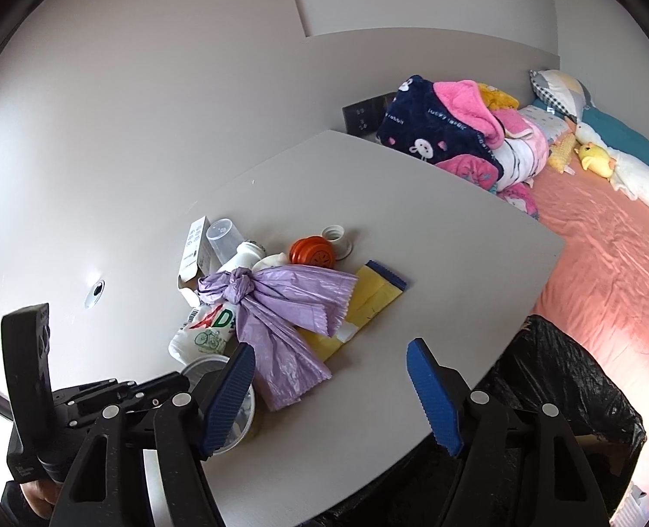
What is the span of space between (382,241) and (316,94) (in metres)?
0.376

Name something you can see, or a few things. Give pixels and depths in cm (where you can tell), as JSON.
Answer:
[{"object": "yellow packet", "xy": [373, 294], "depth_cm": 22.8}, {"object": "black trash bag", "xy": [568, 389]}, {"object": "pink sheet", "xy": [611, 268]}, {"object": "orange cap", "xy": [313, 253], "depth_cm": 24.1}, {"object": "white ring cap", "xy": [336, 236]}]

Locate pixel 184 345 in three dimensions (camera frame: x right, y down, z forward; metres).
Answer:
(-0.124, 0.070, 0.202)

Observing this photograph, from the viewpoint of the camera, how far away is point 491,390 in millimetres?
344

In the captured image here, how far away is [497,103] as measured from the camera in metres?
0.489

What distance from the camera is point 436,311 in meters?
0.214

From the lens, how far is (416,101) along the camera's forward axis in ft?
1.492

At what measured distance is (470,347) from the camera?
7.31 inches

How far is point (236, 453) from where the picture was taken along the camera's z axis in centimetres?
16.8

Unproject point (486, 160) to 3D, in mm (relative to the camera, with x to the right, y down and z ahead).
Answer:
(296, -196, 399)

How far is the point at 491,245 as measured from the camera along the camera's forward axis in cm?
24.4

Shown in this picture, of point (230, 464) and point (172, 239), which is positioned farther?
point (172, 239)

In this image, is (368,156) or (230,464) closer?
(230,464)

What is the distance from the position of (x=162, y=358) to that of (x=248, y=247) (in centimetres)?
16.1

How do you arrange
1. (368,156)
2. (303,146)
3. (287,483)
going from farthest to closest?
(303,146) > (368,156) > (287,483)

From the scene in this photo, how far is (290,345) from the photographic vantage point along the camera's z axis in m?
0.190

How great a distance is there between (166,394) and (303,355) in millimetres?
117

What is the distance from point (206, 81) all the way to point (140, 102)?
0.116m
